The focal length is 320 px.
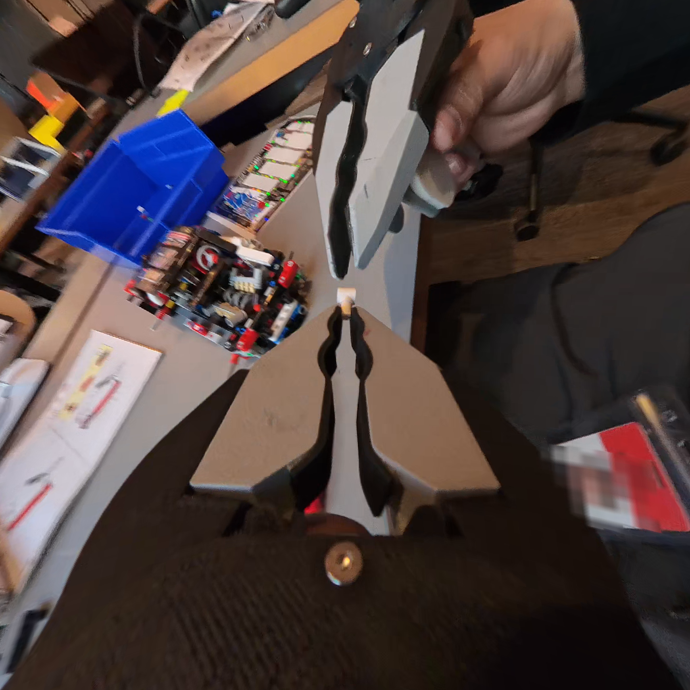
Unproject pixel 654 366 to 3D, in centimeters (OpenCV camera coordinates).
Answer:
(18.3, 1.3, 18.8)

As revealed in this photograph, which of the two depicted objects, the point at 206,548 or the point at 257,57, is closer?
the point at 206,548

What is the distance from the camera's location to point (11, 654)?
261 mm

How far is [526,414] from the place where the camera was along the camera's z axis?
233 mm

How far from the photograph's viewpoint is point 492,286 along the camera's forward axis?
301mm

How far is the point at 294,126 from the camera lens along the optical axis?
46.2cm

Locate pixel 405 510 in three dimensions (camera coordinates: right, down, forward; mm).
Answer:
(13, 36, 71)

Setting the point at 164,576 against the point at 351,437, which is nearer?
the point at 164,576

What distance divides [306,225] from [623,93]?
260 millimetres

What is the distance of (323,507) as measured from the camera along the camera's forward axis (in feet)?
0.648

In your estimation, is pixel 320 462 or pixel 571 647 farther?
pixel 320 462

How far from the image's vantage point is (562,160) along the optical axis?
3.337ft

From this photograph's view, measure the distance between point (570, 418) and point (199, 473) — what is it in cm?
23.3

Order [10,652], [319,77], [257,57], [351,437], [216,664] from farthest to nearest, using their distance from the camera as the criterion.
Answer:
[319,77] → [257,57] → [10,652] → [351,437] → [216,664]

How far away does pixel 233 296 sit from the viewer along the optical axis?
0.932ft

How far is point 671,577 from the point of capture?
0.532 ft

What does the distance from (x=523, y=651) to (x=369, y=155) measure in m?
0.156

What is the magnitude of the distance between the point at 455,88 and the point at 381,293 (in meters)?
0.131

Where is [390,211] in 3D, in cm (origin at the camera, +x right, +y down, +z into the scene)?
(1.9, -5.7, 13.7)

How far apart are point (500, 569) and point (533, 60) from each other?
228 mm

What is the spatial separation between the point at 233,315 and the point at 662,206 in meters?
1.123

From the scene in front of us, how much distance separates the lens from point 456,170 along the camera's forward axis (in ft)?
0.632

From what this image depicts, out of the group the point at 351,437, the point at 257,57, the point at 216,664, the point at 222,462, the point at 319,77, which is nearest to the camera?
the point at 216,664
